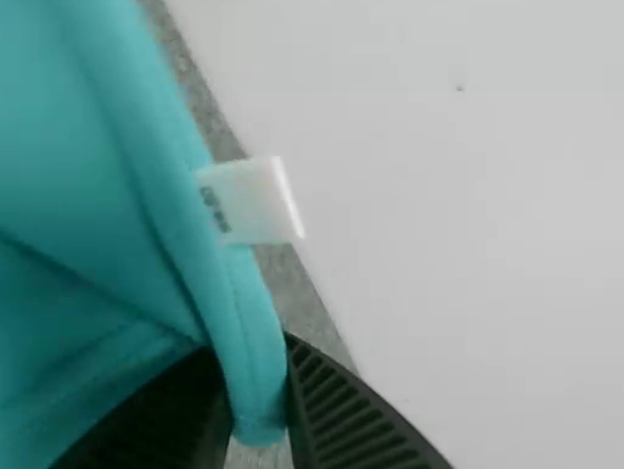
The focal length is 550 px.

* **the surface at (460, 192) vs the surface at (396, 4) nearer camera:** The surface at (396, 4)
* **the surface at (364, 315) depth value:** 16.2 inches
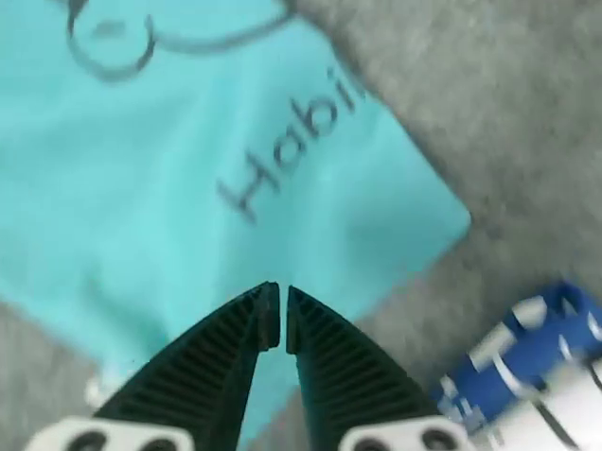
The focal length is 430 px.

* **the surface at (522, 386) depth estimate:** 6.8 inches
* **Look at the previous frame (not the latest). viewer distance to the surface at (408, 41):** 11.4 inches
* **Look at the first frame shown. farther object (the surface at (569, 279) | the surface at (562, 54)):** The surface at (569, 279)
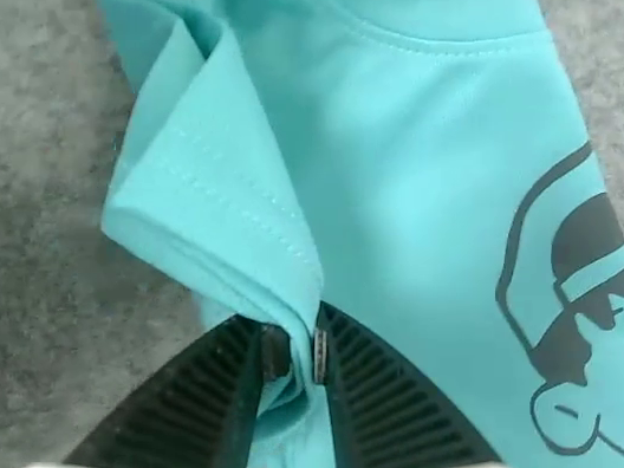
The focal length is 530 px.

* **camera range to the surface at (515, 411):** 7.2 inches
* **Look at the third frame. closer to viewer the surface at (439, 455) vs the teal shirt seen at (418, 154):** The surface at (439, 455)
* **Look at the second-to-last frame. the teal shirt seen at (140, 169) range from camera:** 6.4 inches
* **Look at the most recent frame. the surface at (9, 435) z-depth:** 7.0 inches
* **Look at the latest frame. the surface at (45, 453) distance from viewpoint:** 7.1 inches
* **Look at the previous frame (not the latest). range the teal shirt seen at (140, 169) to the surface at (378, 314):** 4.5 inches
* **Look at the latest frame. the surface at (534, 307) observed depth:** 7.1 inches
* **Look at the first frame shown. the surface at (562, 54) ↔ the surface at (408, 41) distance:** 3.0 inches
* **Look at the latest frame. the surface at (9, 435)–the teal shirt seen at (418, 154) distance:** 6.3 inches
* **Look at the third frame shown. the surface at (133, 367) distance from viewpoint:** 7.1 inches
